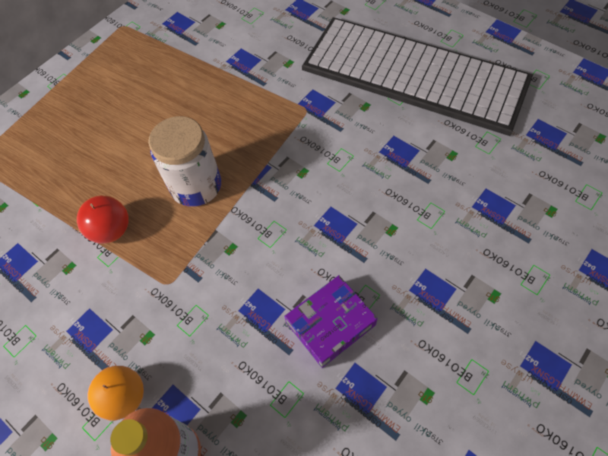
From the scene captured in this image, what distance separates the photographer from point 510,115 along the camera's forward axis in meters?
0.809

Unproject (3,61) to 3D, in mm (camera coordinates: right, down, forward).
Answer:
(-681, -376, 1181)

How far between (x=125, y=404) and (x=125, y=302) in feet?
0.503

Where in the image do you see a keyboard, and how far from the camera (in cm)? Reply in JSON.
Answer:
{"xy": [420, 74], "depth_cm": 85.5}

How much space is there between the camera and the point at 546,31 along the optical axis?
6.087ft

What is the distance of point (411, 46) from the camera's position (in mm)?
886

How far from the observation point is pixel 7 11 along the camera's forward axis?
1.126 m

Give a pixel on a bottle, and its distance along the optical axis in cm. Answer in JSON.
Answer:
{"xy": [153, 435], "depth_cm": 49.6}

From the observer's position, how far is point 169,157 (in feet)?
2.198

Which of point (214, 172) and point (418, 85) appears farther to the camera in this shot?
point (418, 85)

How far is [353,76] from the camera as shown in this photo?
0.862 metres

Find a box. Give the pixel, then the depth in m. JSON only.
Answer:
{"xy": [330, 321], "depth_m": 0.651}

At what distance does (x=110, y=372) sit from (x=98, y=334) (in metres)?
0.094

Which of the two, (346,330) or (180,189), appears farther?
(180,189)

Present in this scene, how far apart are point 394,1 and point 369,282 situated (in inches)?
22.22

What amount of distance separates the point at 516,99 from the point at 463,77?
0.301 ft

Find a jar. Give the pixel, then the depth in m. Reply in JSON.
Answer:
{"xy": [185, 160], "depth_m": 0.677}

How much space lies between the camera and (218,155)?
2.680 feet

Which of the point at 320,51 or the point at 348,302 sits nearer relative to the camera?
the point at 348,302

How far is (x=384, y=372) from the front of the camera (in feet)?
2.126

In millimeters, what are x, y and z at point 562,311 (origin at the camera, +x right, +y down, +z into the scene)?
(335, 109, 674)
